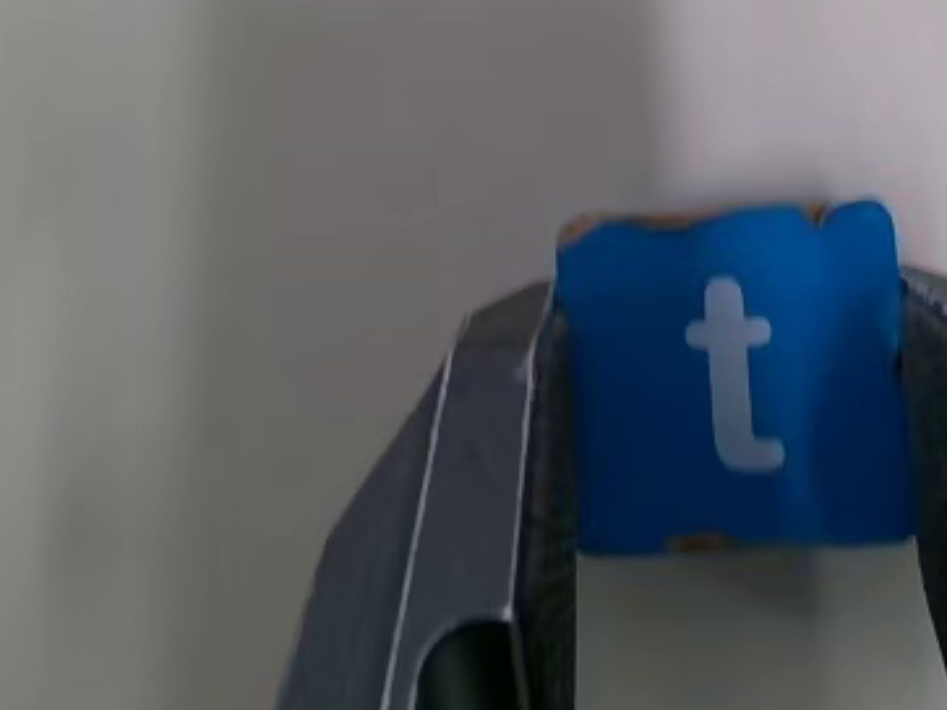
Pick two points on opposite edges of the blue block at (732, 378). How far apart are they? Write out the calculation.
Physical size ≈ 3.0 cm
Edges: (724, 216), (742, 542)
Apparent size = √((742 − 724)² + (542 − 216)²) = 326 px
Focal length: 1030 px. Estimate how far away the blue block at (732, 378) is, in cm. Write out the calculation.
Depth = focal length × physical size / apparent size = 1030 × 3.0 / 326 = 9.5 cm
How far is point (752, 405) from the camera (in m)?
0.094
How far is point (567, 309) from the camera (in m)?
0.097
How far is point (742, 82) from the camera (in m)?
0.107
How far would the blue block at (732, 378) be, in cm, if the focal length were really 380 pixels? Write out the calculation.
Depth = focal length × physical size / apparent size = 380 × 3.0 / 326 = 3.5 cm
